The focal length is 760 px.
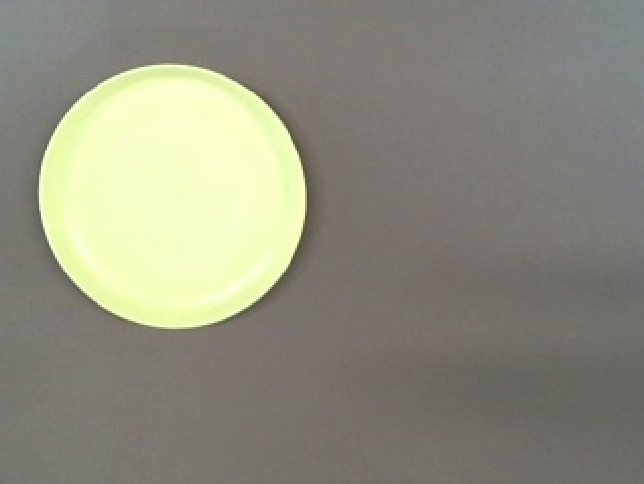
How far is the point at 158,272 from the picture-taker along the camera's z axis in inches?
21.46

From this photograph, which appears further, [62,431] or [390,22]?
[62,431]

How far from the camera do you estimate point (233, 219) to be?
1.777 ft

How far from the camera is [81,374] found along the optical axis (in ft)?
1.848

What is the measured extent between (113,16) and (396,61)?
199 mm

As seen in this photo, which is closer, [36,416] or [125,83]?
[125,83]

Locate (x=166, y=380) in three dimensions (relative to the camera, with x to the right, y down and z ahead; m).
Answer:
(-0.117, 0.104, 0.568)

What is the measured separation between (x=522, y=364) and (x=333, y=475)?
16.7 cm

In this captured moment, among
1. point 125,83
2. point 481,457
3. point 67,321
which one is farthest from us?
point 481,457

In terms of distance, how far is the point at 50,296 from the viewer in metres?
0.550

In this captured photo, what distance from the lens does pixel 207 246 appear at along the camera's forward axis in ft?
1.785

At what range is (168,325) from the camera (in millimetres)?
547

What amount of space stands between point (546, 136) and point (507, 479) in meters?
0.264

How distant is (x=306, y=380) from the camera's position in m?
0.574

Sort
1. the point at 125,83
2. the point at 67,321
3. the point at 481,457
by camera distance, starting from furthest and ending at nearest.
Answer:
the point at 481,457 → the point at 67,321 → the point at 125,83

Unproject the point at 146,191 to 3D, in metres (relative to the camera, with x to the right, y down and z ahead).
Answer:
(-0.124, -0.036, 0.535)

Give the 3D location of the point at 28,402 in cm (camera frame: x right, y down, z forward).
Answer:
(-22.1, 12.1, 56.5)

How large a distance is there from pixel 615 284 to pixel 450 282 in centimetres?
12.4

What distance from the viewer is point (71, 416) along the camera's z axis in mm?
569

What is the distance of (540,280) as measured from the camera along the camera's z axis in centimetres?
56.9

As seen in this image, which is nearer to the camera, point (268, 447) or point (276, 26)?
point (276, 26)

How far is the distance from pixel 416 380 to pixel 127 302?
0.730 ft

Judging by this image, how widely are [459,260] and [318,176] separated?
12.1 centimetres
